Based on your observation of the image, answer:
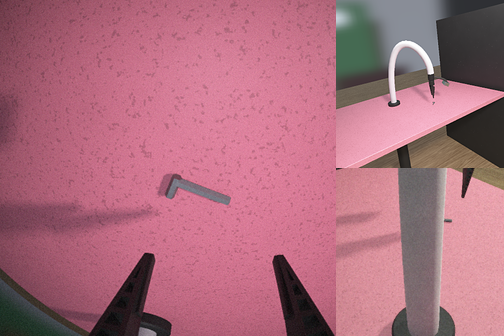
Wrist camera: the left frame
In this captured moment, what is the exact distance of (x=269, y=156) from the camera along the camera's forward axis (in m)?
0.128

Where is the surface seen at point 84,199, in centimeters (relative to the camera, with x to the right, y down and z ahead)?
(-7.3, 2.7, 17.9)

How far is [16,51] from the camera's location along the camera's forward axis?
0.125 metres

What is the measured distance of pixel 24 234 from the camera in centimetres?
24.0

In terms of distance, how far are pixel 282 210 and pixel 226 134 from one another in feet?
0.250

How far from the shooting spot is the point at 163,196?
0.525 feet

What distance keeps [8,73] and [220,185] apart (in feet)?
0.626

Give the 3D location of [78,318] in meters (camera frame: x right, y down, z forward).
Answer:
(-0.226, 0.334, 0.394)

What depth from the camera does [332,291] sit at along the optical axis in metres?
0.200

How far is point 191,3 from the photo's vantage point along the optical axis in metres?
0.094

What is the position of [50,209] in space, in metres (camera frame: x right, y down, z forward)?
(-0.121, 0.040, 0.198)

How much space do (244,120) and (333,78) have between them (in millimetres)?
62

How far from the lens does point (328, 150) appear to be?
0.116 m

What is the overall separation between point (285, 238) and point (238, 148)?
0.319 ft

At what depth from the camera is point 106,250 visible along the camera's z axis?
0.212 meters

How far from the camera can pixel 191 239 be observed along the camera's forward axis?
17.9cm
